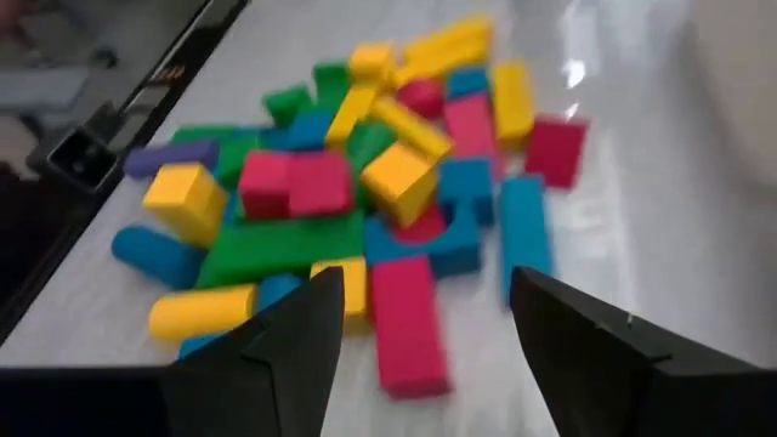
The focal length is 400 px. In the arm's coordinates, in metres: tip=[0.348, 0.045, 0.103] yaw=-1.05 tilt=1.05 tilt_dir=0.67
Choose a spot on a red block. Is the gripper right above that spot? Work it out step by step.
Red block: at (410, 351)
Going straight down, the gripper lands at: (461, 389)
Error right in the picture ≈ -0.020 m
Error up in the picture ≈ 0.010 m
Picture right, in the arm's axes = (cos(yaw), sin(yaw)) = (cos(-1.05), sin(-1.05)) = (0.498, -0.867)
Picture up, in the arm's axes = (-sin(yaw), cos(yaw)) = (0.867, 0.498)
Move = error right × picture right + error up × picture up = -0.020 × (0.498, -0.867) + 0.010 × (0.867, 0.498) = (-0.001, 0.022) m
Goal = tip + move = (0.348, 0.045) + (-0.001, 0.022) = (0.347, 0.067) m
Length of the move = √((-0.001)² + 0.022²) = 0.022 m
Lined up (within 0.02 m)? 0.022 ≥ 0.02, so no
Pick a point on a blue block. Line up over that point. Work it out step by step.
Blue block: at (165, 259)
Going straight down, the gripper lands at: (461, 389)
Error right in the picture ≈ -0.173 m
Error up in the picture ≈ 0.077 m
Picture right, in the arm's axes = (cos(yaw), sin(yaw)) = (cos(-1.05), sin(-1.05)) = (0.498, -0.867)
Picture up, in the arm's axes = (-sin(yaw), cos(yaw)) = (0.867, 0.498)
Move = error right × picture right + error up × picture up = -0.173 × (0.498, -0.867) + 0.077 × (0.867, 0.498) = (-0.019, 0.188) m
Goal = tip + move = (0.348, 0.045) + (-0.019, 0.188) = (0.329, 0.233) m
Length of the move = √((-0.019)² + 0.188²) = 0.189 m
Lined up to begin with (within 0.02 m)? 0.189 ≥ 0.02, so no
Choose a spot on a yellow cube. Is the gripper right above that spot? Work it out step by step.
Yellow cube: at (185, 198)
Going straight down, the gripper lands at: (461, 389)
Error right in the picture ≈ -0.142 m
Error up in the picture ≈ 0.094 m
Picture right, in the arm's axes = (cos(yaw), sin(yaw)) = (cos(-1.05), sin(-1.05)) = (0.498, -0.867)
Picture up, in the arm's axes = (-sin(yaw), cos(yaw)) = (0.867, 0.498)
Move = error right × picture right + error up × picture up = -0.142 × (0.498, -0.867) + 0.094 × (0.867, 0.498) = (0.011, 0.170) m
Goal = tip + move = (0.348, 0.045) + (0.011, 0.170) = (0.359, 0.215) m
Length of the move = √(0.011² + 0.170²) = 0.170 m
Lined up (within 0.02 m)? 0.170 ≥ 0.02, so no
